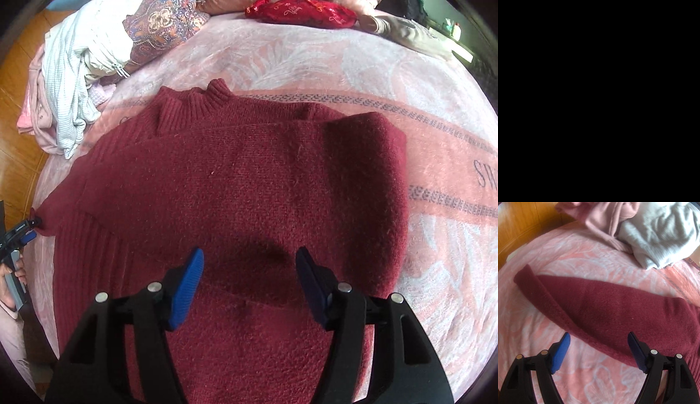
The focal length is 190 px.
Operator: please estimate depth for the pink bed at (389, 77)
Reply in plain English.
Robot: In camera coordinates, the pink bed at (389, 77) has a depth of 18.1 cm.
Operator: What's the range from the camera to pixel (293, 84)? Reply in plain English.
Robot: The range from the camera to pixel (293, 84) is 20.9 cm.
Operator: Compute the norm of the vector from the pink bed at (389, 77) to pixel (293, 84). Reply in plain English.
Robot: The segment joining the pink bed at (389, 77) and pixel (293, 84) has a length of 15.9 cm.
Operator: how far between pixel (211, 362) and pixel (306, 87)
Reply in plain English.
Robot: Straight-line distance, pixel (211, 362) to pixel (306, 87): 31.7 cm.
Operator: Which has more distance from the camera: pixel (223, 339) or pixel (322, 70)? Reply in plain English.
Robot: Of pixel (322, 70) and pixel (223, 339), the more remote from the camera is pixel (322, 70).
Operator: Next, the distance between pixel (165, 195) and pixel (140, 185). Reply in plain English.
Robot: The segment joining pixel (165, 195) and pixel (140, 185) has a length of 4.6 cm.
